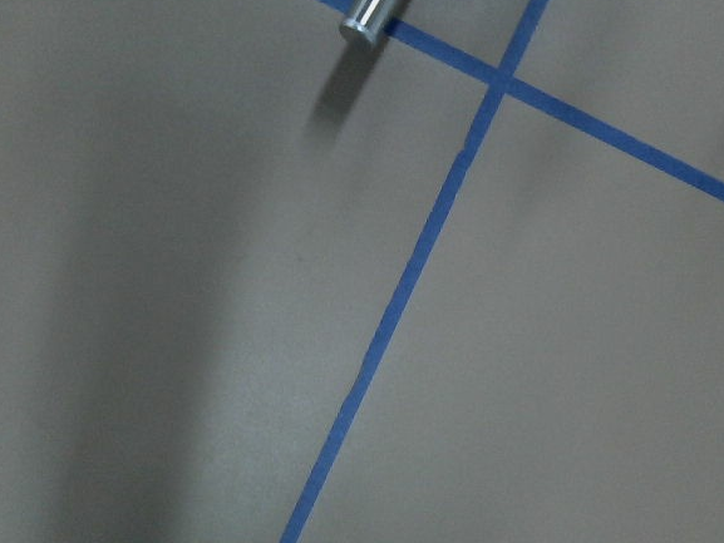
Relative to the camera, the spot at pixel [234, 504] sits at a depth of 346 mm.
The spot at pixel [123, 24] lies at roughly 308 mm from the camera.
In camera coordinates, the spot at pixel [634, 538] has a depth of 367 mm.
